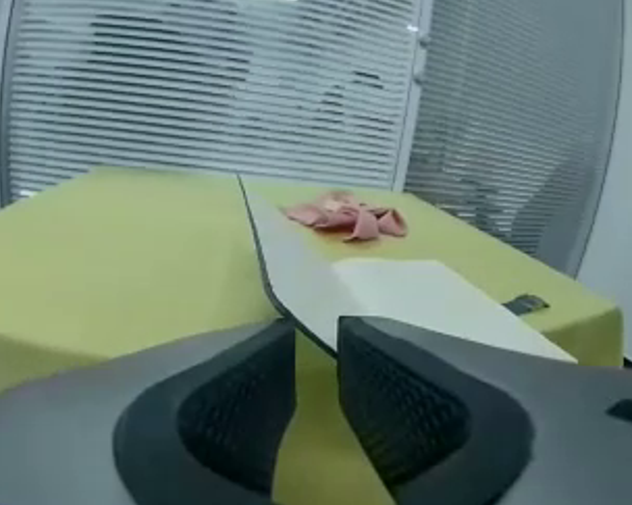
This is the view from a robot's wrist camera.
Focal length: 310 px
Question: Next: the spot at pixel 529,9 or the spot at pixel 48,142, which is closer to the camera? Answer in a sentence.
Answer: It's the spot at pixel 48,142.

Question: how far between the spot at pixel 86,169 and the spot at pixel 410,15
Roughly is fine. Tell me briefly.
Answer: Approximately 0.90 m.

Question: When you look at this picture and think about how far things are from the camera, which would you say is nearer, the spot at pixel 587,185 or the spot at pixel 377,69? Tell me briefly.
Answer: The spot at pixel 377,69, by the look of it.

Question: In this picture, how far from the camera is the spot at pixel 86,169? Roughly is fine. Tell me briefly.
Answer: Close to 0.62 m.

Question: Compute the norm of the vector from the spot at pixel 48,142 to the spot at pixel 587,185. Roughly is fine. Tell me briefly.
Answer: About 1.84 m, straight-line.

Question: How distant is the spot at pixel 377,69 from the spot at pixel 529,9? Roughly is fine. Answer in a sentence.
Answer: It's about 0.63 m.

